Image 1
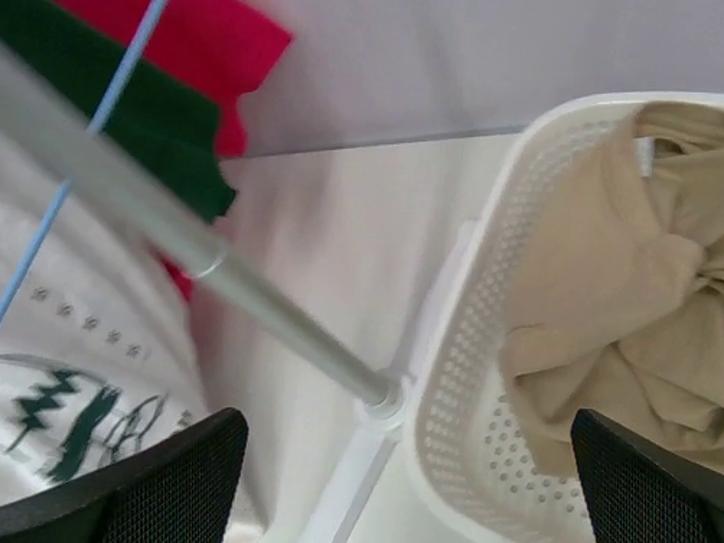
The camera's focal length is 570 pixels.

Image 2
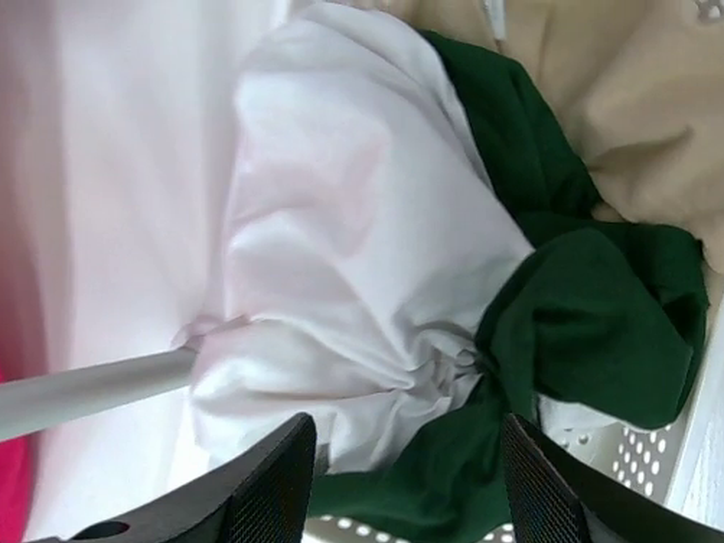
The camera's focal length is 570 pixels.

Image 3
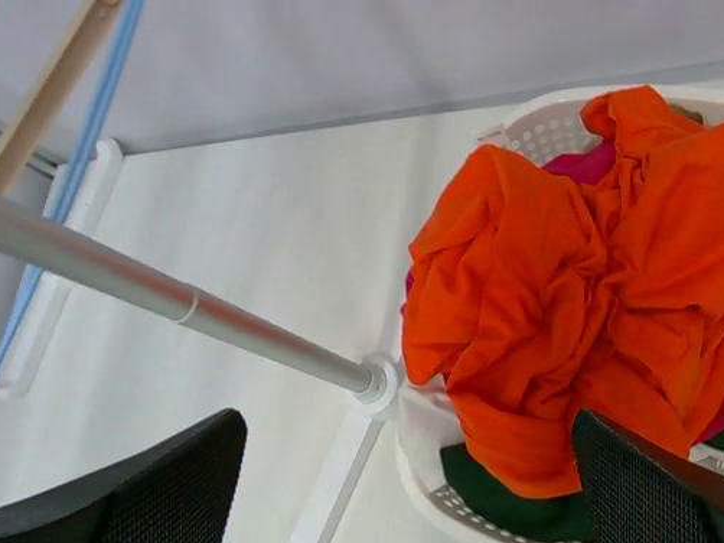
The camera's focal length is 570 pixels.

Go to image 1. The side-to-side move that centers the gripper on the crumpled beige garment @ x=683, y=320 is 176 millimeters right.
